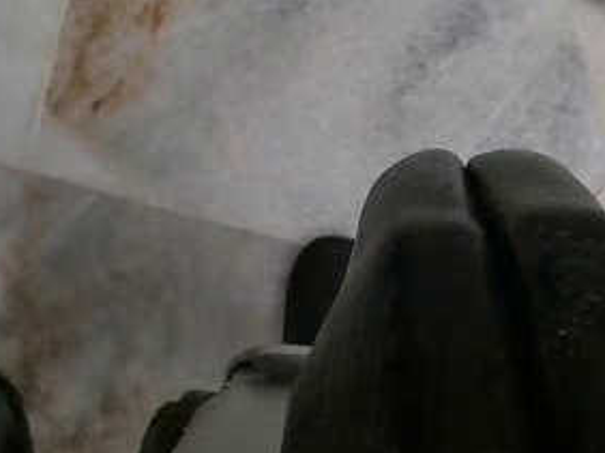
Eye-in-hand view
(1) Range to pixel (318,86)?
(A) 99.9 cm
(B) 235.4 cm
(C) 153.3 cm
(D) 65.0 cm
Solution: D
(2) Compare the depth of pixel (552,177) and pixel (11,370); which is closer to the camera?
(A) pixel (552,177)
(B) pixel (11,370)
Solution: A
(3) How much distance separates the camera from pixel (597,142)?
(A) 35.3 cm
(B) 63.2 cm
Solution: B
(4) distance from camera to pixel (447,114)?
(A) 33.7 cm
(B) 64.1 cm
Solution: B
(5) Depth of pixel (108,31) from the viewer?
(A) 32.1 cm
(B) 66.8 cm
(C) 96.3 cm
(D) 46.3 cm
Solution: B
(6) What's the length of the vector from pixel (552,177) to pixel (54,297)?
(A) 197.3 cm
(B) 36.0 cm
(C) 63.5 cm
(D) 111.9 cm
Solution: C
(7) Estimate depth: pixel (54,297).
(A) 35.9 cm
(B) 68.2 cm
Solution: B
